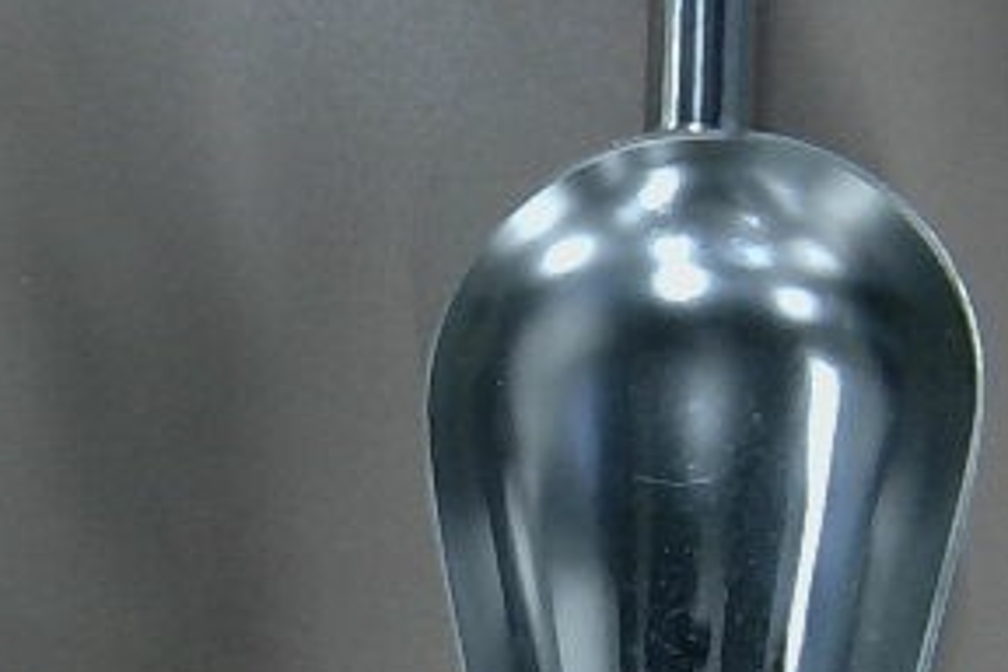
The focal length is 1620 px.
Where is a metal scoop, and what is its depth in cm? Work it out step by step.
Position in the image: (701, 404)
Opposite edges: (449, 311), (967, 311)
Span in pixels = 967 − 449 = 518 px
True span ≈ 8.9 cm
Distance = focal length × true span ÷ span in pixels = 1620 × 8.9 ÷ 518 = 27.8 cm
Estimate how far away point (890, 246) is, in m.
0.278
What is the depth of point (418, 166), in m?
0.335
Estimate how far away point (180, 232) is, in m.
0.339
